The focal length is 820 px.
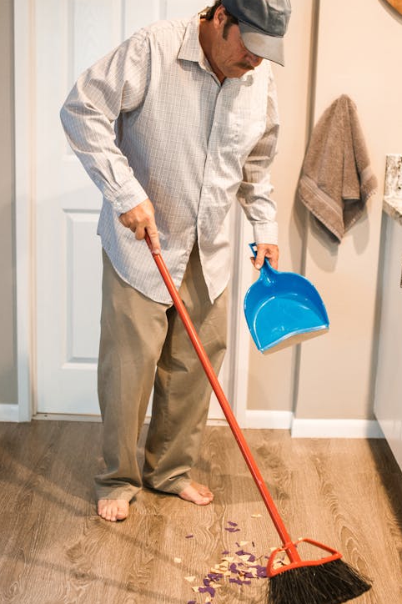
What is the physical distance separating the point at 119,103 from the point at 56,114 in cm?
82

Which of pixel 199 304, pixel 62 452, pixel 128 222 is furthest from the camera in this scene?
pixel 62 452

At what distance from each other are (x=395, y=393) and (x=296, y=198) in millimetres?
730

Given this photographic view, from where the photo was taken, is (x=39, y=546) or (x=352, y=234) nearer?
(x=39, y=546)

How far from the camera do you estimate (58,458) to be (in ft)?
9.04

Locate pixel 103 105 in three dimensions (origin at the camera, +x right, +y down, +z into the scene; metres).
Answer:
(-0.24, -0.49, 2.03)

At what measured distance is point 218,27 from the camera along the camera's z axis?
195 centimetres

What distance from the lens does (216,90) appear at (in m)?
2.08

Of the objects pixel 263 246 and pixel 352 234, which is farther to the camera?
pixel 352 234

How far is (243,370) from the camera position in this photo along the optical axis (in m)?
2.94

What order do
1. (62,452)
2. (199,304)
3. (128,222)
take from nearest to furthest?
(128,222)
(199,304)
(62,452)

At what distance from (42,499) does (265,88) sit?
4.44ft

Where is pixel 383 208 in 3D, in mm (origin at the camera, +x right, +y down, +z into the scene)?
(613, -315, 2733)

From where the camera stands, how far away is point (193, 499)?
2.46m

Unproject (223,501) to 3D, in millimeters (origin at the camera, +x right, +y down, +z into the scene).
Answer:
(66, 591, 2482)

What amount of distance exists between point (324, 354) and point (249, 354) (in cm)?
27

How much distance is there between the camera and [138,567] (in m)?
2.15

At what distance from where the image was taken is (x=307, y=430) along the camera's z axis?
294 centimetres

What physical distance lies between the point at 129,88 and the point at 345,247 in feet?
3.44

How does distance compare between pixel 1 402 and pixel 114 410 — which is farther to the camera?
pixel 1 402

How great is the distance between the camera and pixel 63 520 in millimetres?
2370

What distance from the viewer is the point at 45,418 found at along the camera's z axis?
3.06 metres

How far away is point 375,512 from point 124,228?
1.11 meters
